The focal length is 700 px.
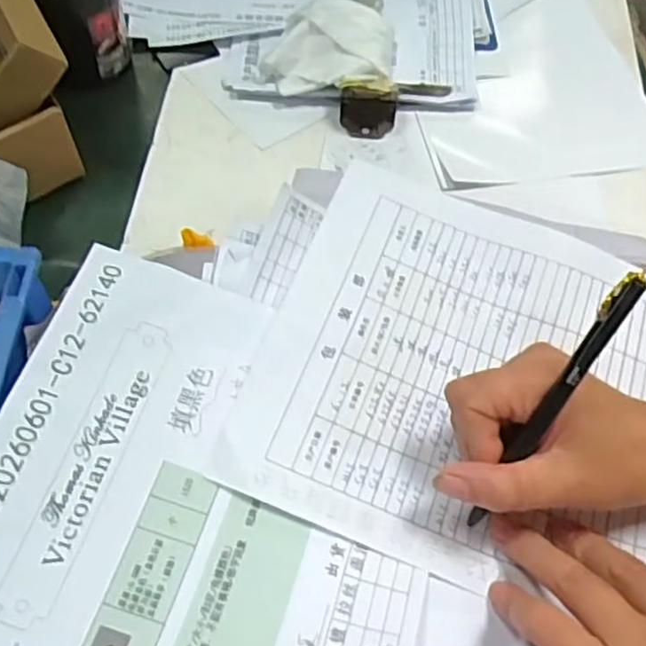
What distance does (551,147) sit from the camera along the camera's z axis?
0.586 meters

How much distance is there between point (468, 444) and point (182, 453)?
134mm

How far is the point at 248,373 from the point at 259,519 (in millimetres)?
72

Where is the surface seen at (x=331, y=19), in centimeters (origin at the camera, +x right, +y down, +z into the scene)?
(0.8, -26.9, 61.1)

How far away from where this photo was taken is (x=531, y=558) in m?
0.313

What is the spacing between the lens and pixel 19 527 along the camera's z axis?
0.312 m

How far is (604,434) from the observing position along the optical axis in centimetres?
30.7

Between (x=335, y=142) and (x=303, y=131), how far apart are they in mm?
31

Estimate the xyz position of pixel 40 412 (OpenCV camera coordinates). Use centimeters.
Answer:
(-13.2, 4.2, 33.1)

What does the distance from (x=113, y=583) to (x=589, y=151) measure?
49.9 centimetres

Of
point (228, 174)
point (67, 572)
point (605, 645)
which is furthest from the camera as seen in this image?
point (228, 174)

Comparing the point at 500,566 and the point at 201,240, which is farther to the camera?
the point at 201,240

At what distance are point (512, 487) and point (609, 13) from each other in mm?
586

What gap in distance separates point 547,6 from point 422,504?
0.574 m

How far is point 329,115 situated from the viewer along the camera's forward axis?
23.91 inches

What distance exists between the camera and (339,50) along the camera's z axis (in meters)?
0.608

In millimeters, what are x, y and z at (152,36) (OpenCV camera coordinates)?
(-157, -264, 641)

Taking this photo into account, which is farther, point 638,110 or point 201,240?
point 638,110

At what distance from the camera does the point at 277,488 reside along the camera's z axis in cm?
33.1

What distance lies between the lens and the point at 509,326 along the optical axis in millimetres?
390

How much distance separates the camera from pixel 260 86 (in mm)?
618

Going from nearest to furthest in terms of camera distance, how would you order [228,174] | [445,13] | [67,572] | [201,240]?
[67,572] → [201,240] → [228,174] → [445,13]
